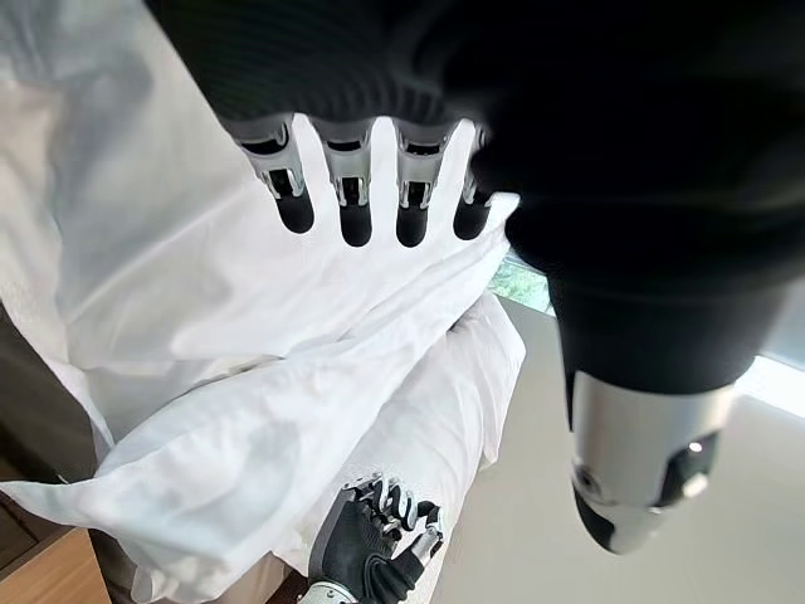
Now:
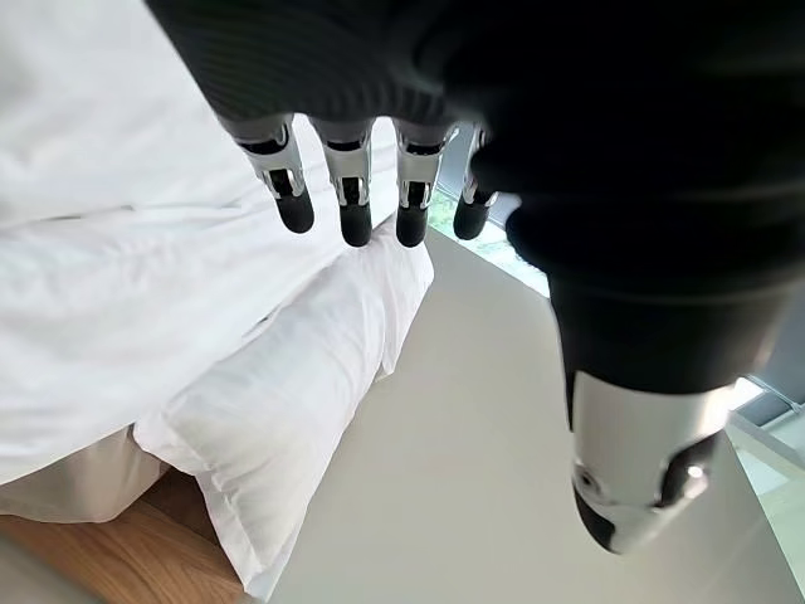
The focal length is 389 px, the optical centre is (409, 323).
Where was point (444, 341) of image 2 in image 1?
[548, 421]
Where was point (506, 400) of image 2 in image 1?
hidden
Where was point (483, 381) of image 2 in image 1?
hidden
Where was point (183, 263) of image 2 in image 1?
[303, 381]
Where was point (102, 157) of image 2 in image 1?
[249, 315]
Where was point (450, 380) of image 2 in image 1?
[562, 464]
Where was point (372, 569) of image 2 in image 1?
out of view
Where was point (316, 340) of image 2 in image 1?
[416, 433]
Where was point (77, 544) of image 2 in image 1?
out of view
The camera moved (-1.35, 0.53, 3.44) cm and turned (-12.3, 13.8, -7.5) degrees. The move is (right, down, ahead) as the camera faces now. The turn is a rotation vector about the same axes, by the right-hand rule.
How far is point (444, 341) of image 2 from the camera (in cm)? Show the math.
Match in image 1: (548, 421)
Lens distortion: small
With the camera's turn undone = (548, 421) rotated by (12.3, -13.8, 7.5) degrees = (439, 343)
Disparity in x = 439 - 444 = -5 px, too small to triangulate
Depth ≈ 111.6 cm
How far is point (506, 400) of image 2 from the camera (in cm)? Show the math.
Match in image 1: hidden, so can't triangulate
Depth ≈ 107.0 cm
